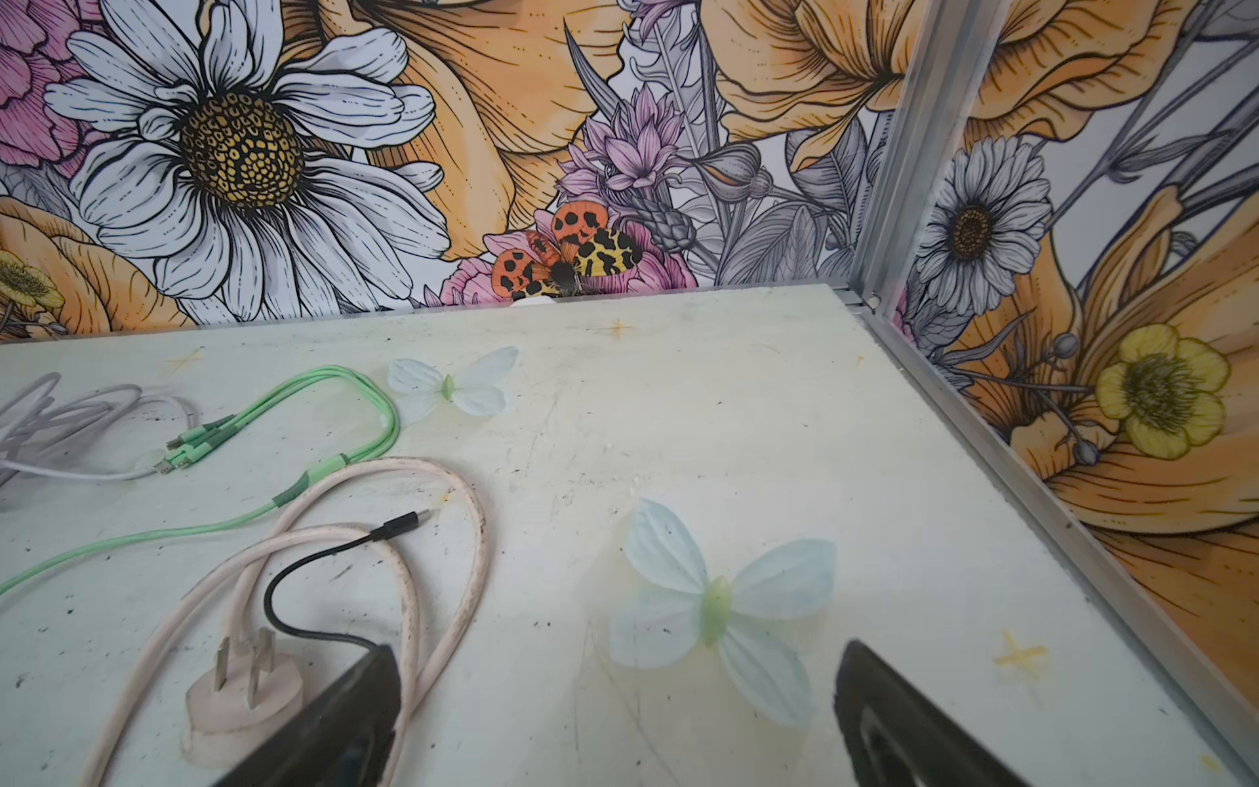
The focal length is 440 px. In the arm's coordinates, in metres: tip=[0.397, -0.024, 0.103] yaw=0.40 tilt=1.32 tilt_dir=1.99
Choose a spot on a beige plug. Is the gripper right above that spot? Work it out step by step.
Beige plug: at (242, 700)
Where the gripper would land: (629, 785)
Error right in the picture: about -0.147 m
Error up in the picture: about 0.022 m
Picture right, in the arm's axes = (cos(yaw), sin(yaw)) = (cos(0.40), sin(0.40)) = (0.921, 0.389)
Picture up, in the arm's axes = (-sin(yaw), cos(yaw)) = (-0.389, 0.921)
Move = error right * picture right + error up * picture up = -0.147 * (0.921, 0.389) + 0.022 * (-0.389, 0.921) = (-0.144, -0.037) m
Target = tip + move = (0.397, -0.024) + (-0.144, -0.037) = (0.253, -0.061) m
Length of the move = sqrt((-0.144)^2 + (-0.037)^2) = 0.149 m
Lined up (within 0.02 m)? 0.149 >= 0.02, so no
